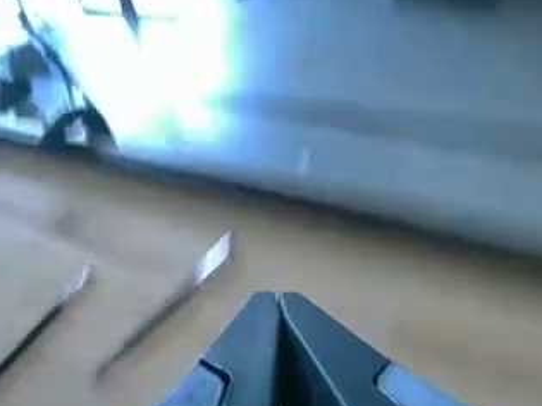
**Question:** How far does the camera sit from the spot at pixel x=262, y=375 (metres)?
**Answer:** 0.070 m.

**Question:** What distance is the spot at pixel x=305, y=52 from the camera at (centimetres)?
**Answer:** 270.0 cm.

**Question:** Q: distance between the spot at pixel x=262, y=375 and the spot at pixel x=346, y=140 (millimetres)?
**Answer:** 2082 mm.

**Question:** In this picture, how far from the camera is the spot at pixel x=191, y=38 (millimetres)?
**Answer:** 3028 mm.

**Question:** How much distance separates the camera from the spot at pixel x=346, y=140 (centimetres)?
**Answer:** 211.8 cm.

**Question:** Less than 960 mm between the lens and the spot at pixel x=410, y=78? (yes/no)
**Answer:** No.

